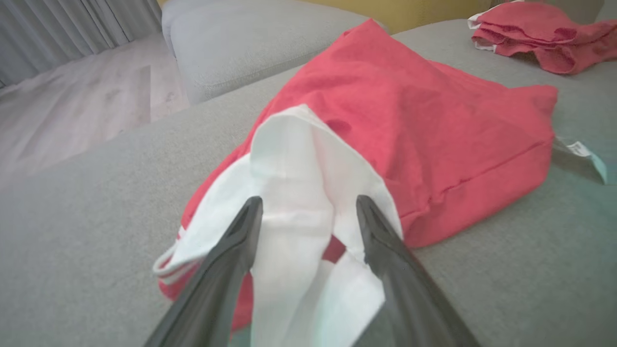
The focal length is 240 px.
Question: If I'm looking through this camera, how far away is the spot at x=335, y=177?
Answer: ~11.0 cm

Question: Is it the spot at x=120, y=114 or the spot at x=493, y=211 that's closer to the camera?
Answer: the spot at x=493, y=211

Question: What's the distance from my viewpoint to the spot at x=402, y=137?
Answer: ~16.3 cm

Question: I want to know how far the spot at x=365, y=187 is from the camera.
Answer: ~10.7 cm

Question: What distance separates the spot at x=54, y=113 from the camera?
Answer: ~147.6 cm

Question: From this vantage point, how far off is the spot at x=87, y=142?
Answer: ~112.2 cm

